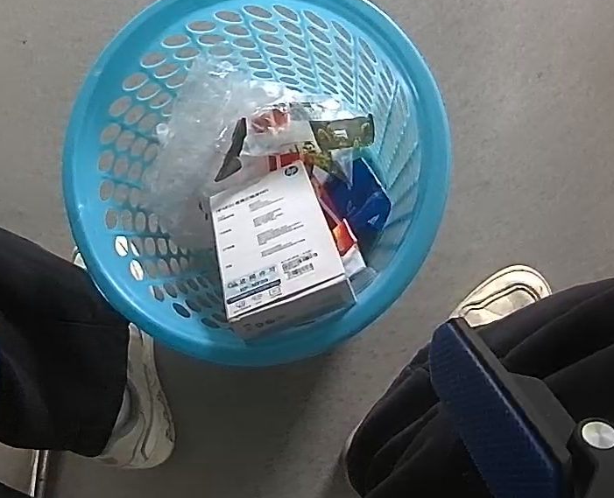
Check whether the camera can see a perforated wall. (Y/N) Y
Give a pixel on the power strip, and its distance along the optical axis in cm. I can't see the power strip here.
